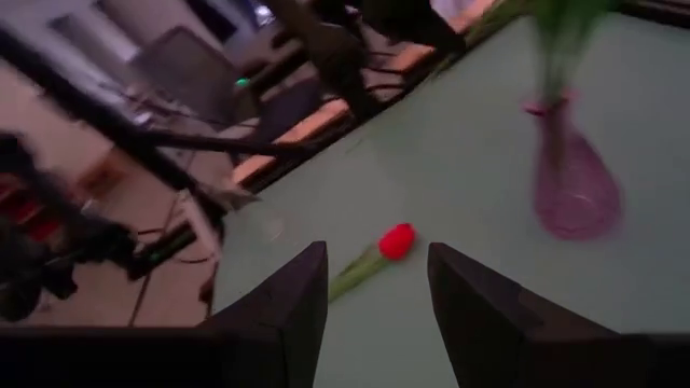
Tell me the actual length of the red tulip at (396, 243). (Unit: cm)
Approx. 4.7 cm
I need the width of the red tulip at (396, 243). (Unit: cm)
Approx. 3.1 cm
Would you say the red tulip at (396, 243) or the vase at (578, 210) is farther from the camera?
The red tulip
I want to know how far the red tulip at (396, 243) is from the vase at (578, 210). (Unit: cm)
Approx. 17.8 cm
